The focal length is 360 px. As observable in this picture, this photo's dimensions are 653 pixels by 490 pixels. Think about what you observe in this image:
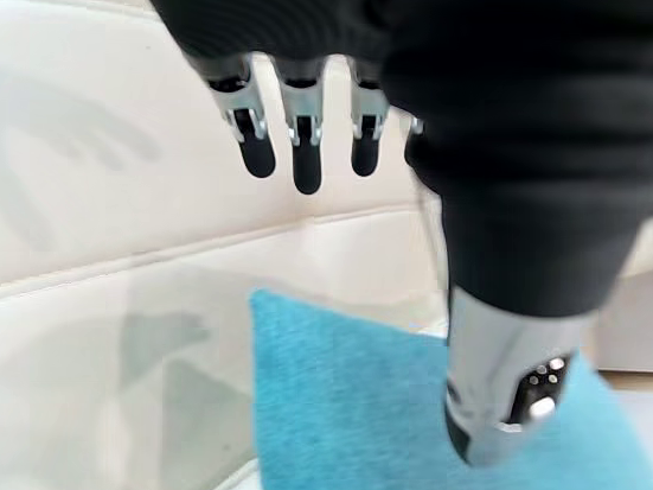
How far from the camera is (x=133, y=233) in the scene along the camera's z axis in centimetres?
24.7

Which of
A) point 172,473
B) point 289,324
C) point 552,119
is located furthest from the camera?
point 172,473

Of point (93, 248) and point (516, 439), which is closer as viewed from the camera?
point (516, 439)

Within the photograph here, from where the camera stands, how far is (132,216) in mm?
248

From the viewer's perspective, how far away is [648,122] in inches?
1.76

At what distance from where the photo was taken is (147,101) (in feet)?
0.874

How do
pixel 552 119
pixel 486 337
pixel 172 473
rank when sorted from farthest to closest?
pixel 172 473 → pixel 486 337 → pixel 552 119

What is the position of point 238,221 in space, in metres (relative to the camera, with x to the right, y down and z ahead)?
(-0.074, -0.021, 0.309)

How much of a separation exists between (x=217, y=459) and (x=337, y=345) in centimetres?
15.4

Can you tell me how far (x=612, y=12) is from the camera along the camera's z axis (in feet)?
0.127

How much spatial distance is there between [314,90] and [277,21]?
8.3cm

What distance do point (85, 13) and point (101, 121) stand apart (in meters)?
0.073

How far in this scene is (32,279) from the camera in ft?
0.678

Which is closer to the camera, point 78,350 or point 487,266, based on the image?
point 487,266

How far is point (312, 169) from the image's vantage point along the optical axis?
0.607ft

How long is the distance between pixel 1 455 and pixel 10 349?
0.052 m

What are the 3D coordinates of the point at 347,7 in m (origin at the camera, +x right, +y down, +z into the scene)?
(0.004, -0.039, 0.058)

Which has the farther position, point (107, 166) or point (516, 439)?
point (107, 166)

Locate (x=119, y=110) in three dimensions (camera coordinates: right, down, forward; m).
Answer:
(-0.141, -0.092, 0.252)

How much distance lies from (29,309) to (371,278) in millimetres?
319

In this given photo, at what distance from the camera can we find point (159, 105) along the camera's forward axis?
27.2 cm

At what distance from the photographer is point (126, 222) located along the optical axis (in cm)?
24.4

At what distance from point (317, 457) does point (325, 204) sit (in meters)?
0.272
